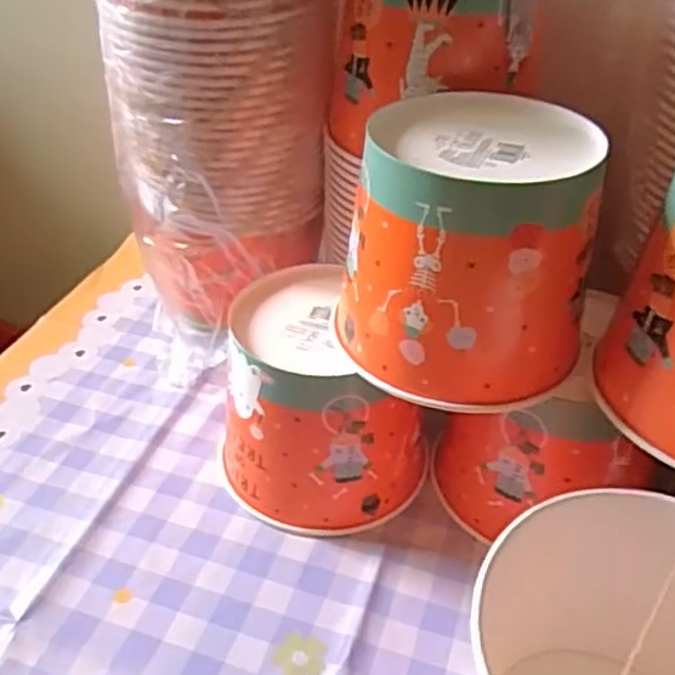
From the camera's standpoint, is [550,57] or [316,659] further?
[550,57]

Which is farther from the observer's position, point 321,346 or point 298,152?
point 298,152

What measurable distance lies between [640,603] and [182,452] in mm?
350

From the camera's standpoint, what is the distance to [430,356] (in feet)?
1.331

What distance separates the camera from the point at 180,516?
0.528 m

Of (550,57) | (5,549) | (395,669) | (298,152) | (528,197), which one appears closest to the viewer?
(528,197)

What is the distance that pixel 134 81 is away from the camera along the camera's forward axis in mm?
518

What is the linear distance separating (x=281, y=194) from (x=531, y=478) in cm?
28.8

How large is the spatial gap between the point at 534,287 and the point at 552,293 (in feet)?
0.047

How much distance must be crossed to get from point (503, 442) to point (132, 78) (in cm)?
36.6

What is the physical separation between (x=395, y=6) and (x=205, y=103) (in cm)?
14.4

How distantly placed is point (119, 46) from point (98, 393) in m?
0.293

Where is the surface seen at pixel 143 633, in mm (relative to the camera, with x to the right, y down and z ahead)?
(-123, 187, 454)

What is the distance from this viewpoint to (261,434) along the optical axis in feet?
1.606

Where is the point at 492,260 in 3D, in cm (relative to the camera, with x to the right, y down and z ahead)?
(8.0, -4.0, 37.0)

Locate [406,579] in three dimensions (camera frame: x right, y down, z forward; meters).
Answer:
(0.047, 0.164, 0.486)

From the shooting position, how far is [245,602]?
46.8 cm

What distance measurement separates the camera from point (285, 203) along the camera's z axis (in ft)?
1.897

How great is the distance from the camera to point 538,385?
1.371 feet

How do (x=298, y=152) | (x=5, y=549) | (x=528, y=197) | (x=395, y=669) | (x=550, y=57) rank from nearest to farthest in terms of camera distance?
(x=528, y=197), (x=395, y=669), (x=5, y=549), (x=298, y=152), (x=550, y=57)

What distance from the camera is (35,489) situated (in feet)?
1.798

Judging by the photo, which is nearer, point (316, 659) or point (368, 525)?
point (316, 659)

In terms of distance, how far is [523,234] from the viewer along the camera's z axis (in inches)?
14.29
